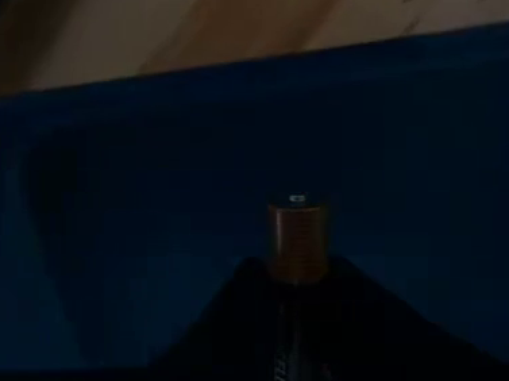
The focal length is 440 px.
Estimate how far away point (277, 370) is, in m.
0.091
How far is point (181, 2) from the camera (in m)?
0.106
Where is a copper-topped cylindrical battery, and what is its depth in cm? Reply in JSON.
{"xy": [299, 215], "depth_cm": 8.8}
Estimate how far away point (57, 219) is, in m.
0.125
